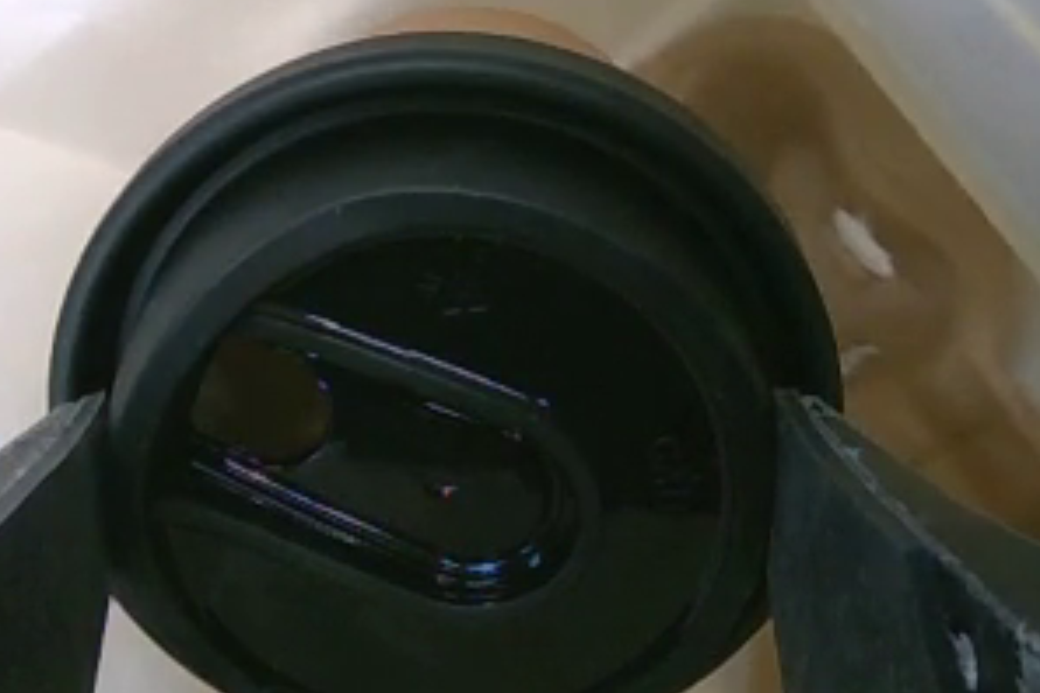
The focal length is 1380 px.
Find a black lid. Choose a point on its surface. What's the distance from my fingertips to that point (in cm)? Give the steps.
Where the fingertips would meet: at (449, 435), depth ≈ 14.9 cm
Black lid: at (439, 327), depth ≈ 13.7 cm
Ahead = object depth − fingertip depth = 13.7 − 14.9 = -1.2 cm
Right of the fingertips ≈ -0.1 cm
Down from the fingertips ≈ -1.2 cm
Straight-line distance = √(ahead² + right² + down²) = √((-1.2)² + (-0.1)² + (-1.2)²) = 1.7 cm
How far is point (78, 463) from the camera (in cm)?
13.0
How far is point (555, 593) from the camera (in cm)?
14.6
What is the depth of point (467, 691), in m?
0.15
